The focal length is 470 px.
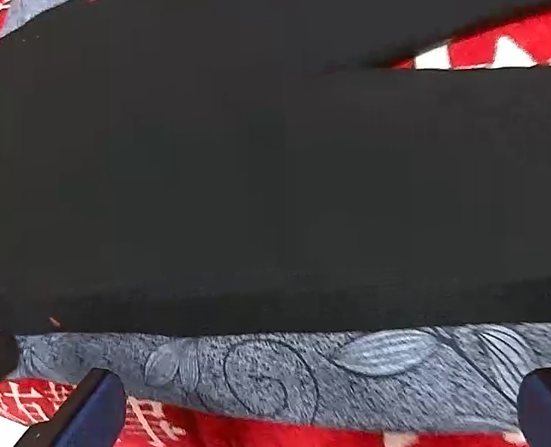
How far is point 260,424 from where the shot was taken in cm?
25.2

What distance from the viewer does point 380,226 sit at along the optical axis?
197 millimetres

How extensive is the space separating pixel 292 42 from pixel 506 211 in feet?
0.470

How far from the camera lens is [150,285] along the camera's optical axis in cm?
24.8

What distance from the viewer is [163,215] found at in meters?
0.249

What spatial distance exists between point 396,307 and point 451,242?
1.42 inches

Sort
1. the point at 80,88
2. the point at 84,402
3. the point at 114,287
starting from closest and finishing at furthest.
the point at 84,402 < the point at 114,287 < the point at 80,88

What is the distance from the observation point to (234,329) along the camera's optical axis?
0.226m

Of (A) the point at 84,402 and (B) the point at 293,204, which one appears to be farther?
(B) the point at 293,204

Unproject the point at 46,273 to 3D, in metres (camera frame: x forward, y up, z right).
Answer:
(0.283, -0.032, -0.153)

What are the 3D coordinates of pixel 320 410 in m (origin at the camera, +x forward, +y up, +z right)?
(0.211, -0.090, 0.021)

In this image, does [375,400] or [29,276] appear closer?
[375,400]

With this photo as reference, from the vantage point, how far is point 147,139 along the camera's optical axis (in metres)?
0.266

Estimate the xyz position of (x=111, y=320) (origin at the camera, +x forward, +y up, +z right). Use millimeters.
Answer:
(258, -56, -97)

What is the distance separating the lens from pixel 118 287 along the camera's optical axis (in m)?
0.257

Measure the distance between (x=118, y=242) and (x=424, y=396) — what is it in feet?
0.606

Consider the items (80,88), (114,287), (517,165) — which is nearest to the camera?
(517,165)

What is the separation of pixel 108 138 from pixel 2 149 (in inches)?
5.02

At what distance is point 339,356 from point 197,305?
78mm

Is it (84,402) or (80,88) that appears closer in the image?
(84,402)

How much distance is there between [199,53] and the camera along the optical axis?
0.890ft

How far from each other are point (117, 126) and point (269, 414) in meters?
0.194

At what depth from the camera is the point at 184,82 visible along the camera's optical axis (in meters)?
0.267
